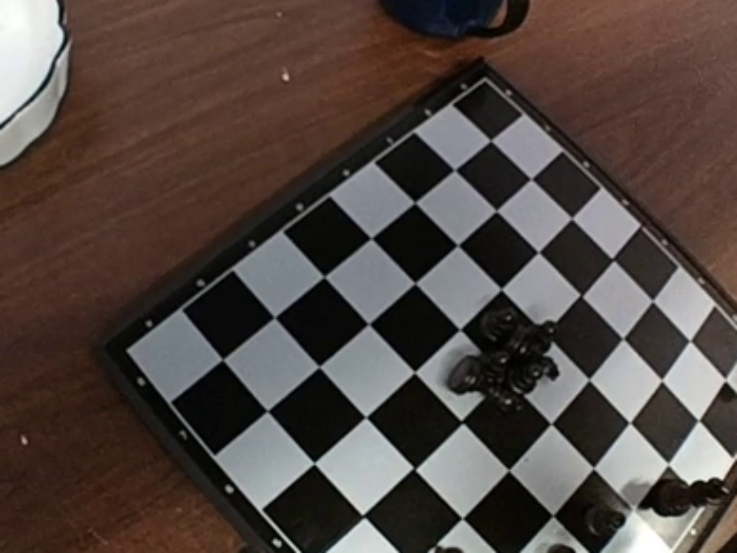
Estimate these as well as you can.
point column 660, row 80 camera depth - 16.3 in
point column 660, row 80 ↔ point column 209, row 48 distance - 12.3 in
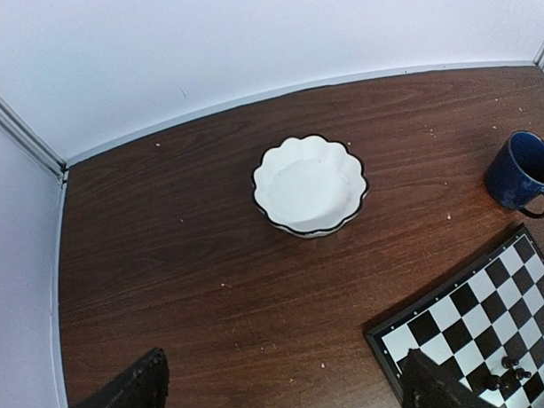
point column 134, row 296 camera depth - 14.2 in
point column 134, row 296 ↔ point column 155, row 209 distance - 5.1 in
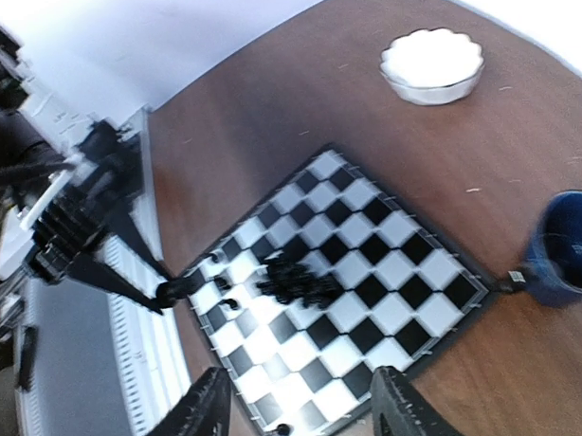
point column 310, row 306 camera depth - 12.8 in
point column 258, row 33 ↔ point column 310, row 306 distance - 25.4 in
